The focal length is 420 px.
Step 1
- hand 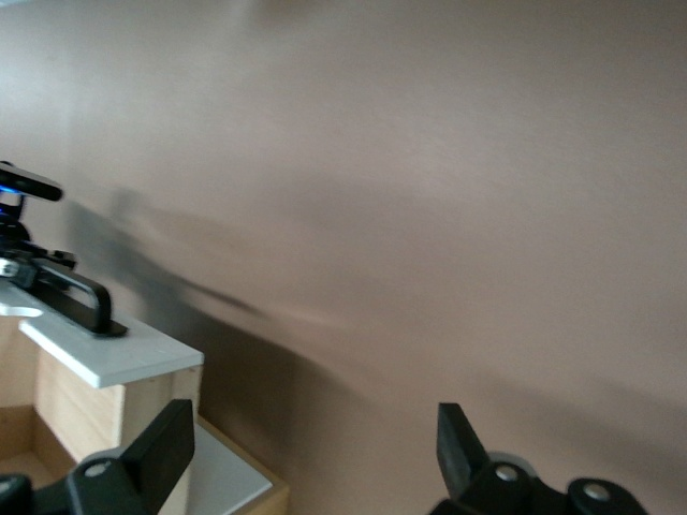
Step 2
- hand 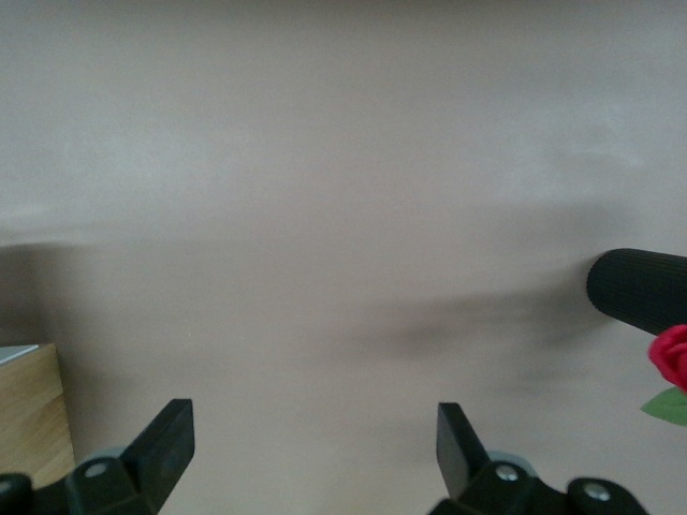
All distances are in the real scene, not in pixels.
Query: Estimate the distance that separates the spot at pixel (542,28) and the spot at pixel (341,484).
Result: About 678 mm, straight-line.
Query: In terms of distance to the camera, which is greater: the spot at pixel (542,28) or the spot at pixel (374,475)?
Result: That's the spot at pixel (374,475).
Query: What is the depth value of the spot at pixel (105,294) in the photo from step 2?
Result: Looks like 578 mm.
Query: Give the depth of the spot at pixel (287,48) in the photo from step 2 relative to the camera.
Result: The camera is 532 mm from the spot at pixel (287,48) in the photo from step 2.
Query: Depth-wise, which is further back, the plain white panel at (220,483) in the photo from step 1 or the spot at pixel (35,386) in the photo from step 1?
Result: The more distant is the spot at pixel (35,386) in the photo from step 1.
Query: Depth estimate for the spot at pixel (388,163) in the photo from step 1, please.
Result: 332 mm.
